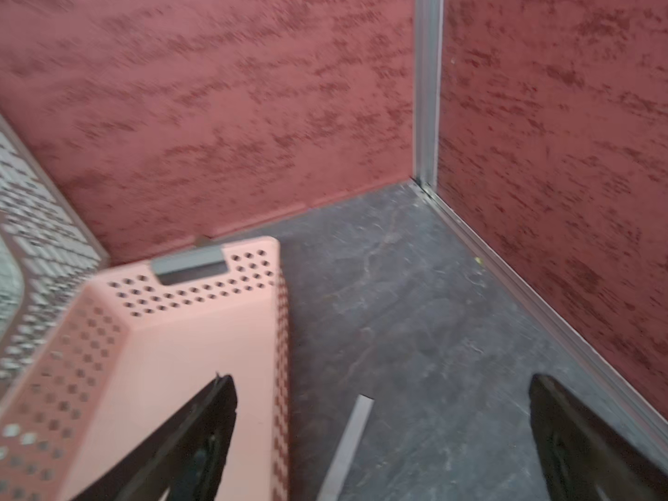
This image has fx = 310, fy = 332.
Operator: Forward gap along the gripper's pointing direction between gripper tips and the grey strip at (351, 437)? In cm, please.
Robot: Around 10.9 centimeters to go.
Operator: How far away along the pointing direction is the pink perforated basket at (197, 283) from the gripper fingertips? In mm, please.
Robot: The pink perforated basket at (197, 283): 236 millimeters.
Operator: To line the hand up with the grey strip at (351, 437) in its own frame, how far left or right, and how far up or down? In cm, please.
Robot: Shift 2.8 centimeters left and 20.5 centimeters down.
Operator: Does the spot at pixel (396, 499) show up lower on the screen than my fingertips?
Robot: Yes.
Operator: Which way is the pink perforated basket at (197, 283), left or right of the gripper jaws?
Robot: My answer: left.
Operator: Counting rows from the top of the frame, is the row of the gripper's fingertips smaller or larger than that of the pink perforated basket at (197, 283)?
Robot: The row number is larger for the gripper's fingertips.
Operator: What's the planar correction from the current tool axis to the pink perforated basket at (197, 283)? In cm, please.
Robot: You'd move 21.9 centimeters left and 14.3 centimeters down.
